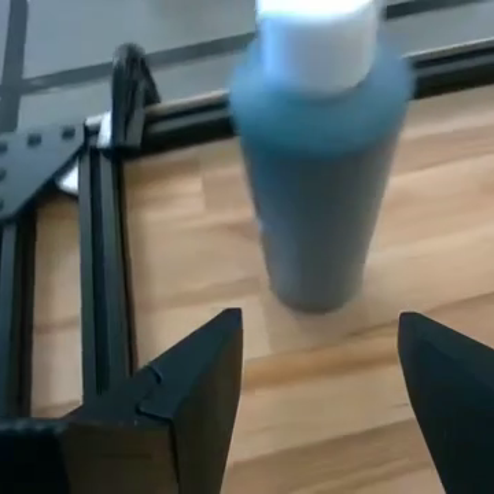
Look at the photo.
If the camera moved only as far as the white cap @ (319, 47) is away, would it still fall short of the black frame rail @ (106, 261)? Yes.
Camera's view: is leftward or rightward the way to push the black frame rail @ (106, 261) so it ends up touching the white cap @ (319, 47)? Rightward.
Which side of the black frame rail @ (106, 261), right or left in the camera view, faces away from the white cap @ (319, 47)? Left.
